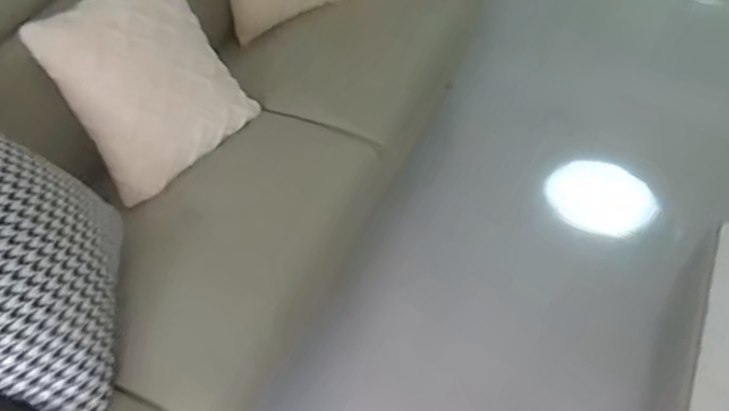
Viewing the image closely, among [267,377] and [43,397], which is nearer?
[43,397]

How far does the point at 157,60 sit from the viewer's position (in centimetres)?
123.3

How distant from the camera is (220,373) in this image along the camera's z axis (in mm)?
1200

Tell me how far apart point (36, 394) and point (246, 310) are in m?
0.430

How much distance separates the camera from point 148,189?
1279 millimetres

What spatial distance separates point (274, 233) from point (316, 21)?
62.0 centimetres

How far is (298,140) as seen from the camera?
4.643 ft

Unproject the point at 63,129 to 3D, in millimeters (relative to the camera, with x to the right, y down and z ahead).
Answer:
(-589, -149, 1241)

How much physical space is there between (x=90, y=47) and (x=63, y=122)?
161 mm

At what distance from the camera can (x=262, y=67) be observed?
167.2 centimetres

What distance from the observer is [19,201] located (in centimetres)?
95.1

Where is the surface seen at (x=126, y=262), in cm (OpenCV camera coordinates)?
(-44.7, 10.8, 121.4)

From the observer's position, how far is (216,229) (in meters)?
1.288

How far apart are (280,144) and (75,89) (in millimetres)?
428

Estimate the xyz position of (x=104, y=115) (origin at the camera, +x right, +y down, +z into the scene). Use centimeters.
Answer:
(-48.9, -17.0, 120.7)

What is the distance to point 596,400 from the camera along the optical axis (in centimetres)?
147.6

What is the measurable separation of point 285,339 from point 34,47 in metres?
0.713

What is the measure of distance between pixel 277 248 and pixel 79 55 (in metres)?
0.525

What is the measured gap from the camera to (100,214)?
111.2 centimetres
